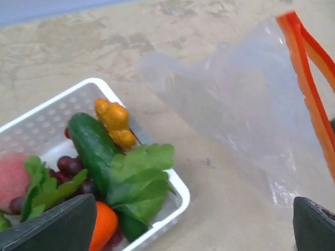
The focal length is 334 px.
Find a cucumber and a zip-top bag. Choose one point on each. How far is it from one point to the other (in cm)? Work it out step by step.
Cucumber: at (93, 139), depth ≈ 37.6 cm
Zip-top bag: at (241, 108), depth ≈ 49.8 cm
Gap in the image plane ≈ 18.5 cm
Depth gap = 49.8 − 37.6 = 12.2 cm
Straight-line distance = √(gap in the image plane² + depth gap²) = √(18.5² + 12.2²) = 22.2 cm
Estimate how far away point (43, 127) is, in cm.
41.9
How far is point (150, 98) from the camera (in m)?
0.506
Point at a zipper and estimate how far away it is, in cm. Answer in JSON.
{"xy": [316, 112], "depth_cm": 20.4}
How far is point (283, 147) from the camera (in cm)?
47.2
